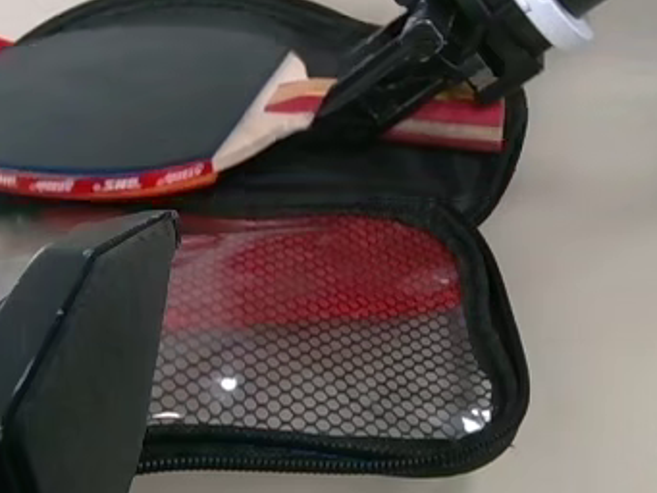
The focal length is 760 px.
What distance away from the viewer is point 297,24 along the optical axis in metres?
0.381

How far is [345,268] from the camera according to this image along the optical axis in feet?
0.827

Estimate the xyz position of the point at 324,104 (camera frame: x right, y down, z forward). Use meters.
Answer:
(-0.001, -0.056, 0.299)

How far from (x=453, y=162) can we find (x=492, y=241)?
0.129 feet

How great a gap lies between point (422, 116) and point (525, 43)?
52 mm

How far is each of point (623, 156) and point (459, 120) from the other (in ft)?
0.219

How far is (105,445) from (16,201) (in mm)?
265

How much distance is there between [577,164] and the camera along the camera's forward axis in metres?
0.292

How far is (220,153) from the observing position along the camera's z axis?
11.41 inches

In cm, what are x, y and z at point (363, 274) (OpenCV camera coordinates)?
(1.2, 0.9, 25.1)

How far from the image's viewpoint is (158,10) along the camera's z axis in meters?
0.409

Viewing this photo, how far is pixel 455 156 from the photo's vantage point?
0.976 feet

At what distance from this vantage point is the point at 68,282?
2.96 inches

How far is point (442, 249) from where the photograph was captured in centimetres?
26.0

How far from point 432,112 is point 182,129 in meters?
0.100

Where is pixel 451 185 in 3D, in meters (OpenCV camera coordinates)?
(0.047, -0.023, 0.290)

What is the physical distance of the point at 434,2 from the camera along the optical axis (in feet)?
0.835
